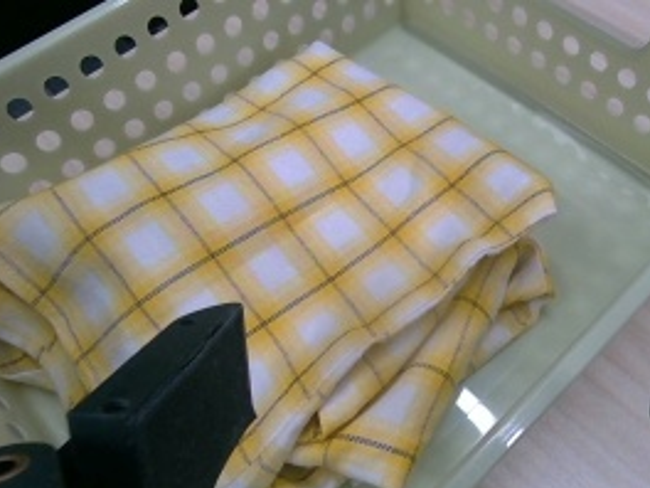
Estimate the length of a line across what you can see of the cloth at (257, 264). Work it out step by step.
Physical size ≈ 15.5 cm
Edges: (136, 148), (433, 433)
Size in pixels = √((433 − 136)² + (433 − 148)²) = 412 px
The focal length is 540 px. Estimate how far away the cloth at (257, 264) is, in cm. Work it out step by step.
Distance from the camera = focal length × physical size ÷ size in pixels = 540 × 15.5 ÷ 412 = 20.3 cm
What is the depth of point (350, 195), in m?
0.211
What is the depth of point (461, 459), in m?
0.198
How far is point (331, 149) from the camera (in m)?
0.214
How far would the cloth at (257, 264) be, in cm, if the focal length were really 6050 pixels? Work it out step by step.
Distance from the camera = focal length × physical size ÷ size in pixels = 6050 × 15.5 ÷ 412 = 227.6 cm
